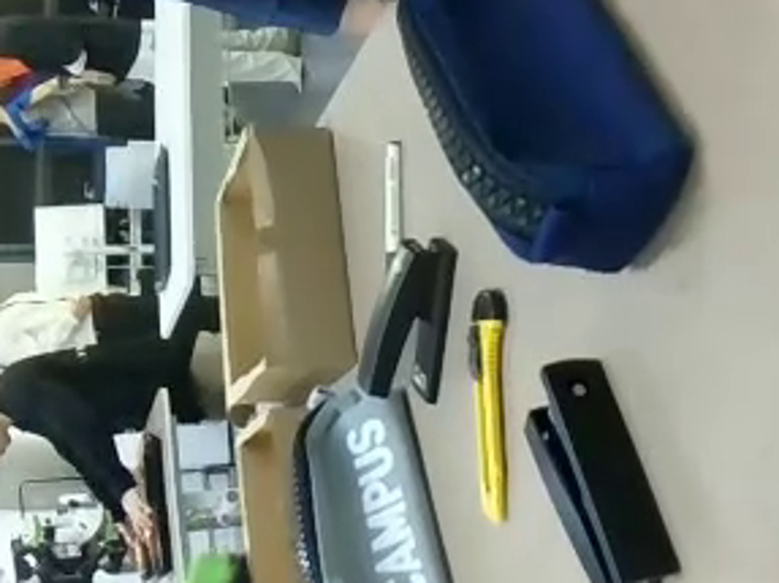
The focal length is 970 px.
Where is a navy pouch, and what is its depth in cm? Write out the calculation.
Location: (552, 101)
Edge pixels: (444, 150), (629, 36)
Size in the image = √((629 − 444)² + (150 − 36)²) = 217 px
Physical size ≈ 10.5 cm
Depth = focal length × physical size / size in the image = 970 × 10.5 / 217 = 46.9 cm
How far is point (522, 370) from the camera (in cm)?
57.9
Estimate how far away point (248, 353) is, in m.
1.030
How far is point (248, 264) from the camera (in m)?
1.059
